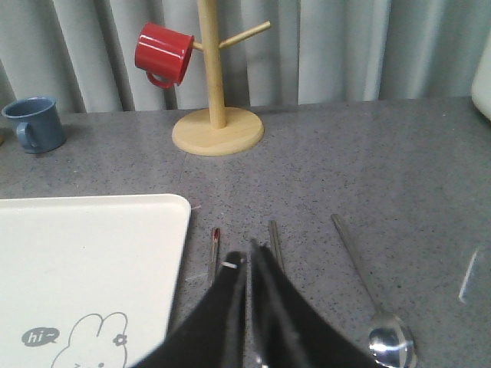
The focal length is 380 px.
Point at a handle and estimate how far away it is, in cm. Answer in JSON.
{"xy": [24, 134], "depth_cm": 55.4}
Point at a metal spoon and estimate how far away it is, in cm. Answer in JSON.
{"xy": [391, 340], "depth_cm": 31.0}
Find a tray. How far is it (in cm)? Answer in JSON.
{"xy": [89, 264], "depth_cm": 39.5}
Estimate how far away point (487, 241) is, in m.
0.395
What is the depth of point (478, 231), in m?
0.407
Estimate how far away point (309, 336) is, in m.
0.069
